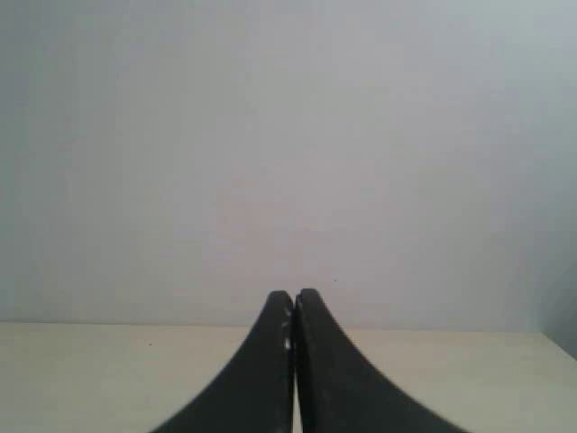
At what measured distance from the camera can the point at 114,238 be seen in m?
0.674

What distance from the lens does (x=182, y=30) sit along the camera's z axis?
58.8cm

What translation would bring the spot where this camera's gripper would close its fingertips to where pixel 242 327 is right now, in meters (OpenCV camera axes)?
(-0.072, 0.169, 0.585)

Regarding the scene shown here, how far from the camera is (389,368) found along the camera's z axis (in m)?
0.599

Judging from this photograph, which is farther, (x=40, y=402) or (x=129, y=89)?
(x=129, y=89)

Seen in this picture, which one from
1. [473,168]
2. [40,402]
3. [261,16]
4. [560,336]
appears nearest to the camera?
[40,402]

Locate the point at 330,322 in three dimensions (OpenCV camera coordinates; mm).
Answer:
(10, 27, 99)

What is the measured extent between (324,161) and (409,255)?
0.643 ft

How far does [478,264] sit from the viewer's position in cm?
67.8

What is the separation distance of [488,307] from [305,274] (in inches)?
11.38

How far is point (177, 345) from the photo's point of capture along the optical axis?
0.643m

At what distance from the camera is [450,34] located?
1.938 feet

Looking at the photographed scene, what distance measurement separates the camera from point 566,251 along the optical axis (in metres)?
0.671

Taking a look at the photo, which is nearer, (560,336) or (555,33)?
(555,33)

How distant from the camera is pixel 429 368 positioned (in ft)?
1.980

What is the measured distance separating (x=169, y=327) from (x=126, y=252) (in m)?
0.135

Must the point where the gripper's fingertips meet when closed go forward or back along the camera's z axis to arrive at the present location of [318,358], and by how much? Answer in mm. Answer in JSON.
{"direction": "back", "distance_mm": 36}

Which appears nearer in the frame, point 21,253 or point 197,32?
point 197,32

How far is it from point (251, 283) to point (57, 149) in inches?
13.51

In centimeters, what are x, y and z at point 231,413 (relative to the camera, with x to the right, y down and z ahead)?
(-0.8, 3.2, 6.7)

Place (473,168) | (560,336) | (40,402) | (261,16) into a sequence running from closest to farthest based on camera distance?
(40,402) < (261,16) < (473,168) < (560,336)

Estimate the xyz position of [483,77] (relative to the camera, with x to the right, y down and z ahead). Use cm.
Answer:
(26.5, -16.5, 60.5)

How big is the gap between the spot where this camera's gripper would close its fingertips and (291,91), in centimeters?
52.4

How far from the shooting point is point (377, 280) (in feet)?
2.255

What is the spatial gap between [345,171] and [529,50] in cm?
28.8

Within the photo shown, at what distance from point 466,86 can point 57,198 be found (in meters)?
0.604

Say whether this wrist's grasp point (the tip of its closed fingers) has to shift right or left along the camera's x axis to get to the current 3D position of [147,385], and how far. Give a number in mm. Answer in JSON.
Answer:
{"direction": "left", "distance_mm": 171}
